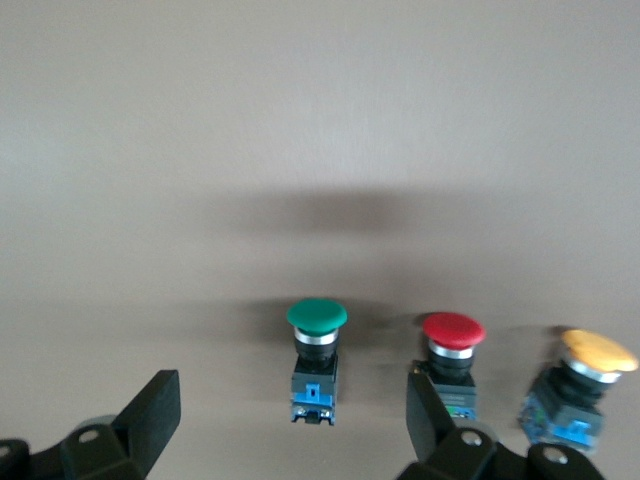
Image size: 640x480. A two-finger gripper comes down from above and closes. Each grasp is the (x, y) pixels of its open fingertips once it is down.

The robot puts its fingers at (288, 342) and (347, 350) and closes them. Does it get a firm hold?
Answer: Yes

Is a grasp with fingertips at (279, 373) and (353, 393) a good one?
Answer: Yes

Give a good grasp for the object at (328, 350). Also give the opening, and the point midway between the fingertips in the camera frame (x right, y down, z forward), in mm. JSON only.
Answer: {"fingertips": [[282, 349], [352, 357]], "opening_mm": 50, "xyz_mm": [-4, 79, 274]}

